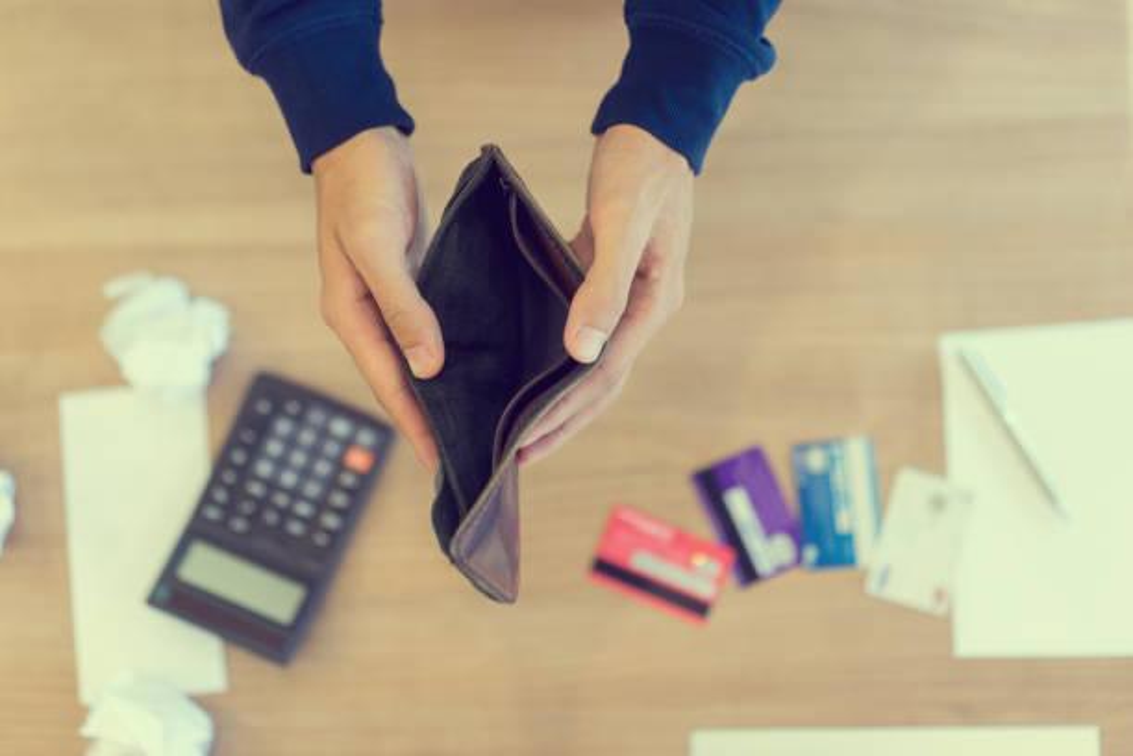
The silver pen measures 0.009 m across.
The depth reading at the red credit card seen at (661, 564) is 1.080 m.
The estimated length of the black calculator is 0.164 m.
